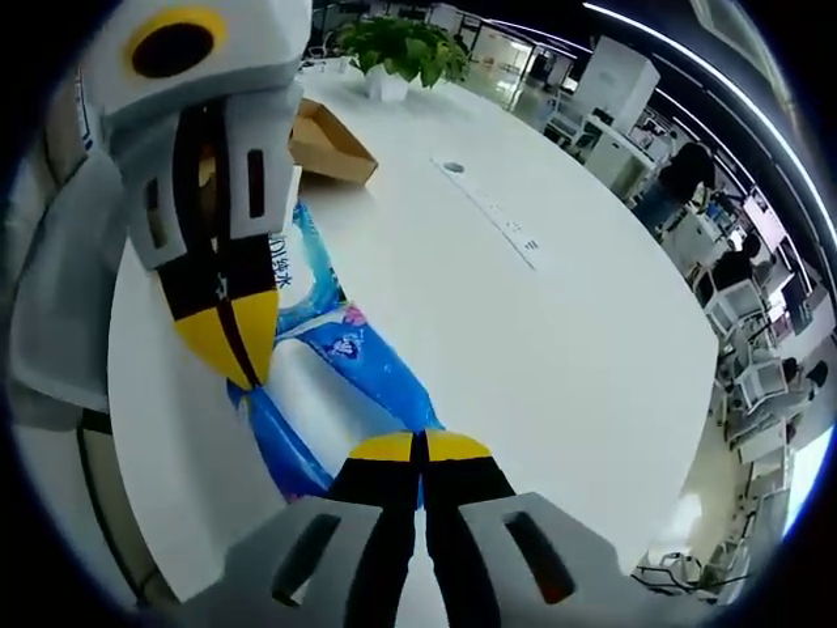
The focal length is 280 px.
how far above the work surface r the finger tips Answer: 0.100 m
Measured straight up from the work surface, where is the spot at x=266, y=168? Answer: 0.182 m
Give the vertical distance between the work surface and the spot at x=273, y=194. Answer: 0.173 m
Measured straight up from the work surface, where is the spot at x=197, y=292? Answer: 0.153 m
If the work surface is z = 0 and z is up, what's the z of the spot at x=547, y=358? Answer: 0.000 m
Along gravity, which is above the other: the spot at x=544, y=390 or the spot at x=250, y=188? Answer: the spot at x=250, y=188
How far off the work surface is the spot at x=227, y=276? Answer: 0.153 m
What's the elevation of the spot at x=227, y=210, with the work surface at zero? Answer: 0.172 m
